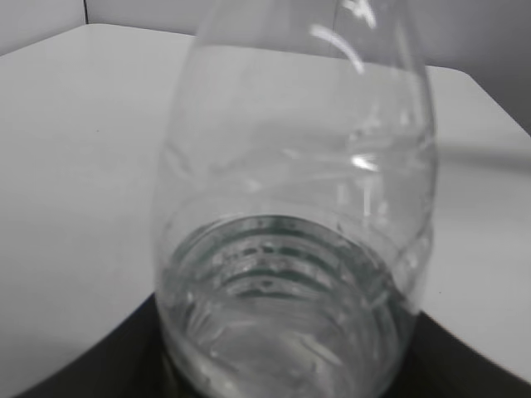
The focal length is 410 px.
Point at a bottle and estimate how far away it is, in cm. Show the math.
Position in the image: (295, 186)
Edge pixels: (155, 199), (433, 199)
Apparent size = 433 − 155 = 278 px
True size ≈ 20.1 cm
Depth = focal length × true size ÷ apparent size = 410 × 20.1 ÷ 278 = 29.6 cm
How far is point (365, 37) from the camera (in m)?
0.61
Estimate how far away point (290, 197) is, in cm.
29.3
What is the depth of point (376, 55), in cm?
59.6
